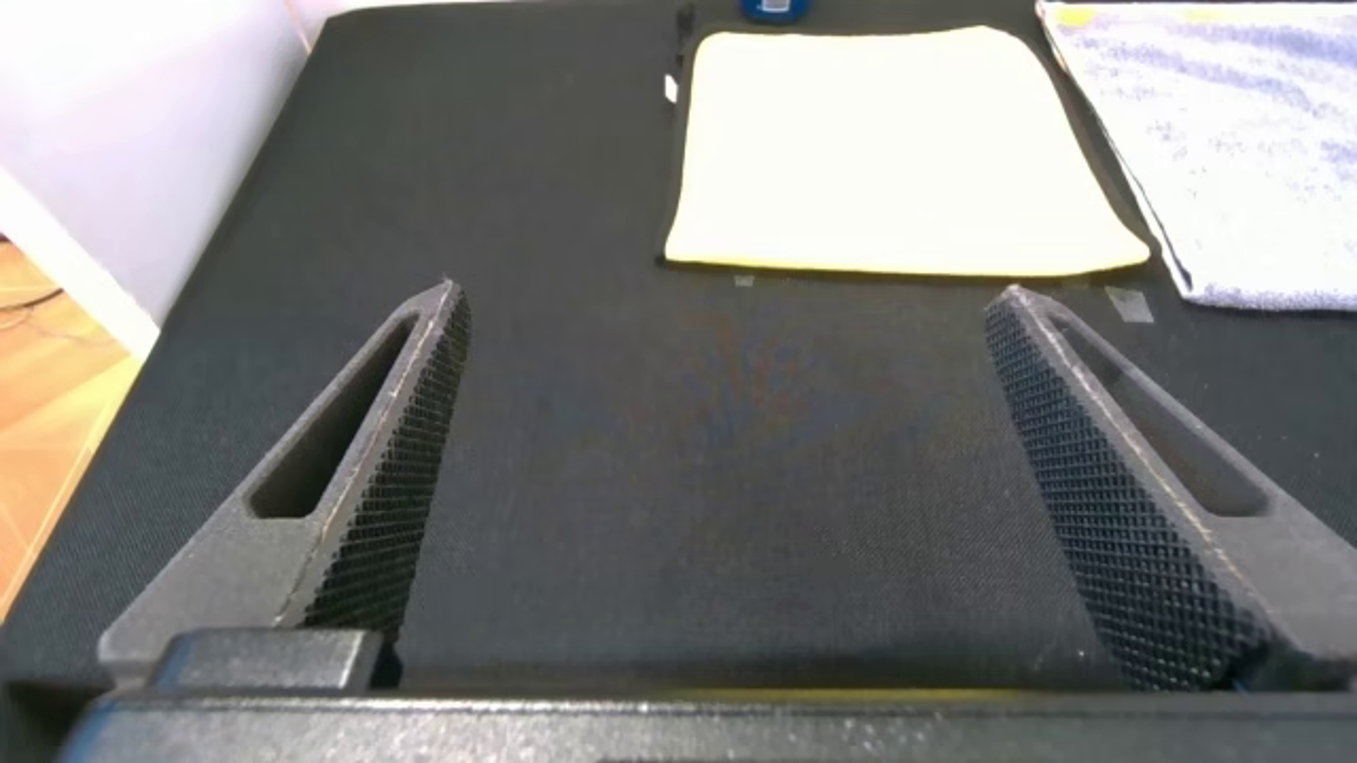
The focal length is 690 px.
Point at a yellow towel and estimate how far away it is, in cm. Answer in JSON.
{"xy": [883, 157], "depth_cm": 50.9}
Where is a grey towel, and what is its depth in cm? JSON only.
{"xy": [1218, 83], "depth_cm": 55.8}
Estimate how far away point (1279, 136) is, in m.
0.512
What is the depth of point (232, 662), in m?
0.060
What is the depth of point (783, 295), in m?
0.439
